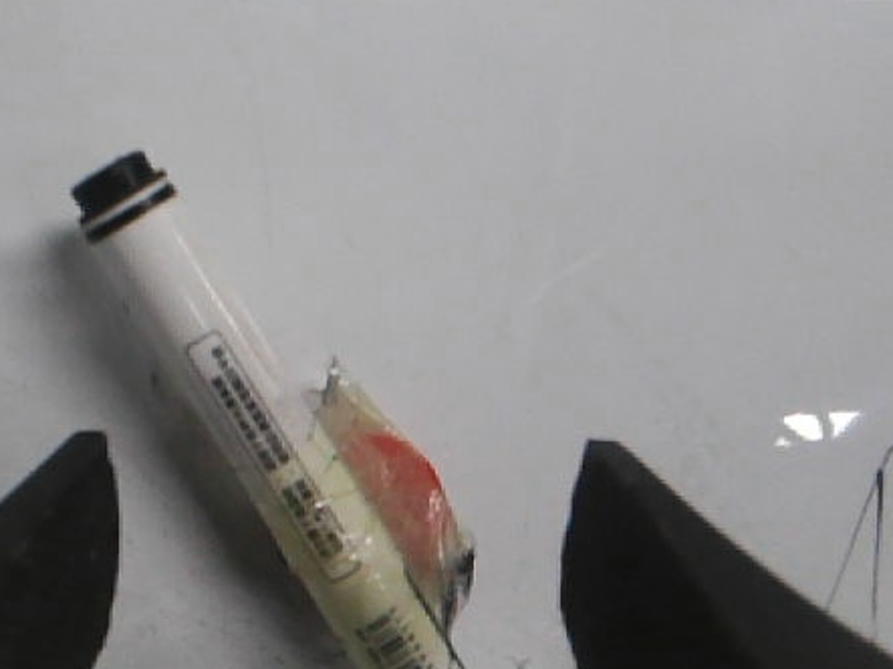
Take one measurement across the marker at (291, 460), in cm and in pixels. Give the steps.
Actual size ~ 1.5 cm
Edges: (247, 489), (329, 437)
Apparent size = sqrt((329 - 247)**2 + (489 - 437)**2) = 97 px
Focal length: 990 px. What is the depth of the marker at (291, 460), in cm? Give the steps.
Depth = focal length * actual size / apparent size = 990 * 1.5 / 97 = 15.3 cm
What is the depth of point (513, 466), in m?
0.19
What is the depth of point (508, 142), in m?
0.19
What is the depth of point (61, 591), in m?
0.09
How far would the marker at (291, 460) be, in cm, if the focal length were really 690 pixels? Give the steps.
Depth = focal length * actual size / apparent size = 690 * 1.5 / 97 = 10.7 cm
